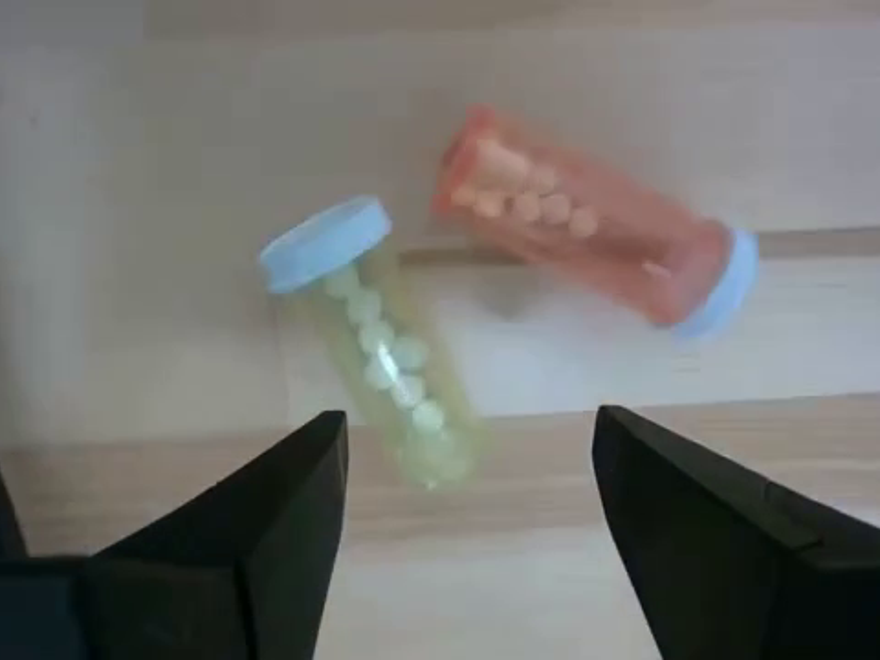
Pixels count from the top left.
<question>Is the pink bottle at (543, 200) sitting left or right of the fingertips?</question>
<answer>Right</answer>
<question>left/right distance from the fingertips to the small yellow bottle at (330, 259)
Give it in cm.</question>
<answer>Left by 2.6 centimetres</answer>
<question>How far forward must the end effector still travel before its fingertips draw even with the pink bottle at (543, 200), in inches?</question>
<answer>1.2 inches</answer>
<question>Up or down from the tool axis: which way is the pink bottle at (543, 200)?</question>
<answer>Up</answer>
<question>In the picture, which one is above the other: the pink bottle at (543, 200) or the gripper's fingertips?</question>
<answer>The pink bottle at (543, 200)</answer>
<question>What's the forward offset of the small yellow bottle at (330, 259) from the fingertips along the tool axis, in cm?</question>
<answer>1.2 centimetres</answer>
